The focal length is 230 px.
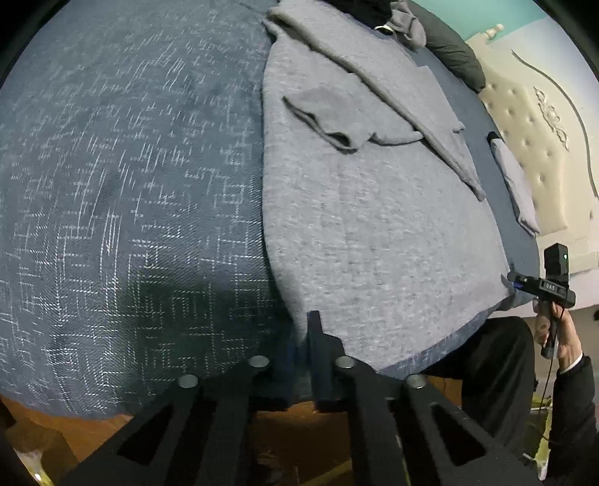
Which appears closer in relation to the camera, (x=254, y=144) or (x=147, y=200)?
(x=147, y=200)

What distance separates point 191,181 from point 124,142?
0.184 ft

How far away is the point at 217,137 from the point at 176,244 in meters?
0.077

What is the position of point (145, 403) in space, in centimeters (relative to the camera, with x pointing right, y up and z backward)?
(-8.1, -7.9, -8.1)

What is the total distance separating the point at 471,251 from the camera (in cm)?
25.3

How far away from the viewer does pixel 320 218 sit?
0.145 m

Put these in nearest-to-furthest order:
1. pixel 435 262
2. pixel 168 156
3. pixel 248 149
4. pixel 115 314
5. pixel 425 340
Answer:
pixel 115 314, pixel 168 156, pixel 248 149, pixel 425 340, pixel 435 262

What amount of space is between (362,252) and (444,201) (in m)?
0.179

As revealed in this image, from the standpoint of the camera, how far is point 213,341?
10.8 cm

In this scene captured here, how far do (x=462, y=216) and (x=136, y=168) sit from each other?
36.5 centimetres

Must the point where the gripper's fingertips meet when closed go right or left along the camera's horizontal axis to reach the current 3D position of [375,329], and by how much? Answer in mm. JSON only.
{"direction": "right", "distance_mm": 51}

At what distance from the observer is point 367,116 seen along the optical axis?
206 mm

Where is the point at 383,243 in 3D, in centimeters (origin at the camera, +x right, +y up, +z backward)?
(6.3, 0.7, -16.7)

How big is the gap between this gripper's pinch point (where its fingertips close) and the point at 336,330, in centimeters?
2.5

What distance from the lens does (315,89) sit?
0.571 feet

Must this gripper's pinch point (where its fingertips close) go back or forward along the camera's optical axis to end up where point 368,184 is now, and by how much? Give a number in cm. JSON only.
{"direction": "forward", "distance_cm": 4.7}

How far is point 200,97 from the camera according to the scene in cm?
13.1

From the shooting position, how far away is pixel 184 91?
125mm

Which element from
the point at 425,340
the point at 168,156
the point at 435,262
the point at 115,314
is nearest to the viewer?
the point at 115,314

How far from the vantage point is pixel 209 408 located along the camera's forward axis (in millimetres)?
61

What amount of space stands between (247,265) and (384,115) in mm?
246

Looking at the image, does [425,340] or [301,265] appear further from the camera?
[425,340]

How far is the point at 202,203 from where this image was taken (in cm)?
12.0

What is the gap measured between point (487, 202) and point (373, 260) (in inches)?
16.82

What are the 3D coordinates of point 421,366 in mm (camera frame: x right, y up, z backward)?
(113, -105, -175)

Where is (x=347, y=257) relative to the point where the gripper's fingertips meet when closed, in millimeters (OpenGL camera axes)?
(31, 33, -17)

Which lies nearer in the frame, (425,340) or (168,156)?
(168,156)
